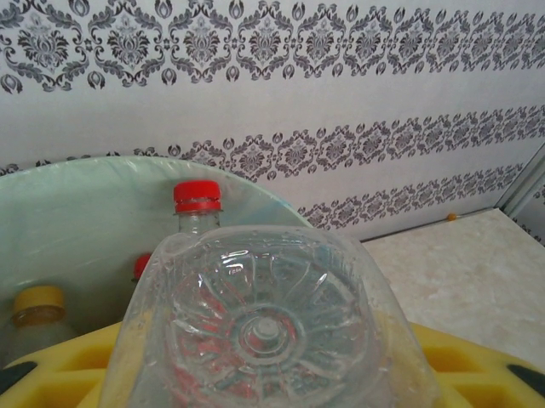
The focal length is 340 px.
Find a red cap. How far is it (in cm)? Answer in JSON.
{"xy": [196, 195], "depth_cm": 21.3}
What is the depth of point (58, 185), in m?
0.213
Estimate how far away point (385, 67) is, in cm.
38.5
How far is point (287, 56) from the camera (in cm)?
32.9
